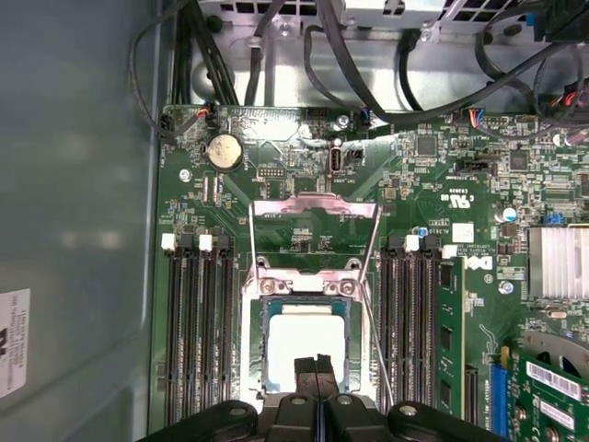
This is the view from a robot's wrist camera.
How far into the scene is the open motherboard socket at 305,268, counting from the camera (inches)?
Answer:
8.6
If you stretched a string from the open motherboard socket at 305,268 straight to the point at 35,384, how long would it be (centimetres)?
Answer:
13.8
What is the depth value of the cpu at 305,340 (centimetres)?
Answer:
20.7
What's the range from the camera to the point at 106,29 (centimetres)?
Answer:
16.0
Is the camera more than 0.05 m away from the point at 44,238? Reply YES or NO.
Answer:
YES
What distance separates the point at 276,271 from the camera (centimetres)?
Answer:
21.4
